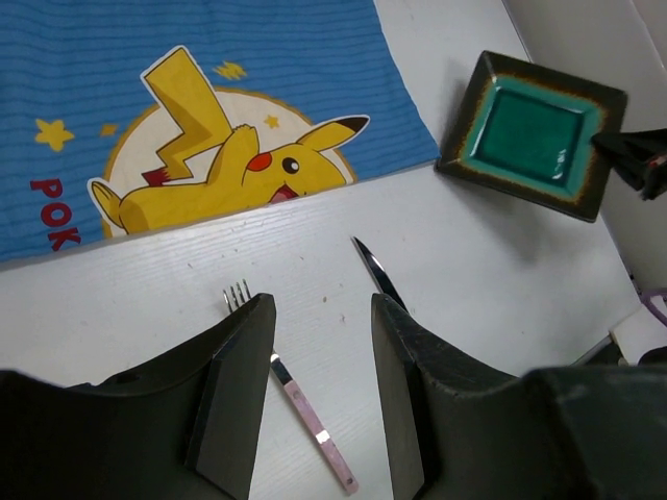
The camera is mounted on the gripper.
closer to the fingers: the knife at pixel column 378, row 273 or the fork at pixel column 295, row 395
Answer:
The fork
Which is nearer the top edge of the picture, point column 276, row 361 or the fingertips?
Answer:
The fingertips
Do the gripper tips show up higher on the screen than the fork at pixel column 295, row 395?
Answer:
Yes
